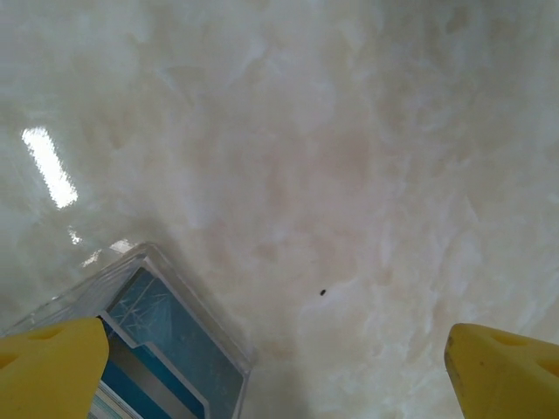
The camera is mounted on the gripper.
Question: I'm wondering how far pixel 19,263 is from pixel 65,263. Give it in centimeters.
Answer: 2.1 cm.

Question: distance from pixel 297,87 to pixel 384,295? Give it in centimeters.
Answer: 13.8 cm.

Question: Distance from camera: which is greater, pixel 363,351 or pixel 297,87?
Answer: Pixel 363,351.

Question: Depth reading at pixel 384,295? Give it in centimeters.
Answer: 21.9 cm.

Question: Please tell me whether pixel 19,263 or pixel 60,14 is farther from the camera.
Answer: Pixel 19,263.

